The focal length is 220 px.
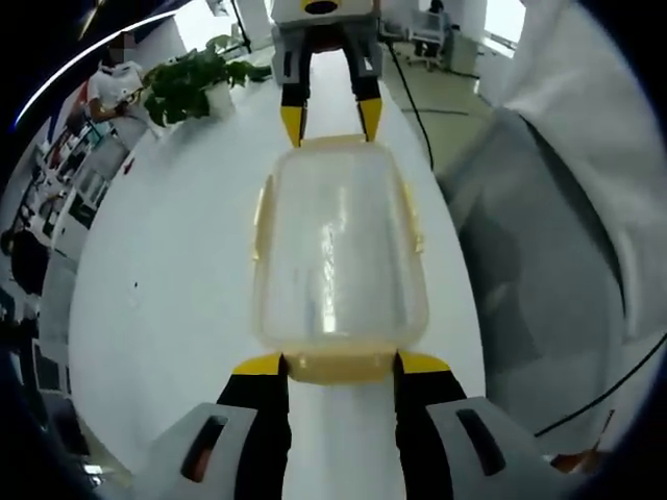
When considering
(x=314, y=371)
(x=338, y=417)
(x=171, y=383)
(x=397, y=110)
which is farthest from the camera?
(x=397, y=110)

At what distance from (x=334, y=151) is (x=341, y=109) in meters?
0.346

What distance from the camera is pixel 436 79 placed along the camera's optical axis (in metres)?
2.158

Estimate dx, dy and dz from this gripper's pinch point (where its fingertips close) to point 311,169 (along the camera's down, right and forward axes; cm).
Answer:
(-12.9, -2.4, 7.8)

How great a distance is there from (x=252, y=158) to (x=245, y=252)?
0.716 ft

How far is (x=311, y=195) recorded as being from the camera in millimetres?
198

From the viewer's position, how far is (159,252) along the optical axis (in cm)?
33.1

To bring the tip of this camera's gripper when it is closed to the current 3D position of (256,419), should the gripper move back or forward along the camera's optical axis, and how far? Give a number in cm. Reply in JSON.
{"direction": "back", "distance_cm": 7.4}

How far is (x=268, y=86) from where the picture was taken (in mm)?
596

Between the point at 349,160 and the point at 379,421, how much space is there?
286 millimetres

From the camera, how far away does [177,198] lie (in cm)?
39.0

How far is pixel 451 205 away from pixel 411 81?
2.854 meters

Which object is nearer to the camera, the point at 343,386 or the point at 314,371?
the point at 314,371

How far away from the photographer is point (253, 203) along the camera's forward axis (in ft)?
1.138

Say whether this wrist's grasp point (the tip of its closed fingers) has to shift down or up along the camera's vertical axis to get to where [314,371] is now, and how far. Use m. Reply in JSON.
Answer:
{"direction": "down", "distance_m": 0.018}

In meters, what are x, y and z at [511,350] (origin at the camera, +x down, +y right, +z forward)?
(0.126, 0.217, 0.194)

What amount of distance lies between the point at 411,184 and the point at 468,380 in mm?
296

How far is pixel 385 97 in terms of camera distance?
469 millimetres

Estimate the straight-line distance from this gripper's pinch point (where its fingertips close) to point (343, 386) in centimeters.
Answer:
14.0

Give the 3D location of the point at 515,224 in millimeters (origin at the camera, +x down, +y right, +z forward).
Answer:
(-35, 232, 222)

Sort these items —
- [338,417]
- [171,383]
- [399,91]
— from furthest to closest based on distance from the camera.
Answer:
1. [399,91]
2. [171,383]
3. [338,417]

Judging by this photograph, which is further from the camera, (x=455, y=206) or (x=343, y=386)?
(x=455, y=206)

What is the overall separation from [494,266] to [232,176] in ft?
1.568

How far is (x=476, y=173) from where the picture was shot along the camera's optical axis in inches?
10.64

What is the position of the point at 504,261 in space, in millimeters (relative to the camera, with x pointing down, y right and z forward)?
(15, 222, 235)

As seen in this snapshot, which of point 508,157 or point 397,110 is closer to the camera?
point 508,157

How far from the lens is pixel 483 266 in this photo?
0.883 ft
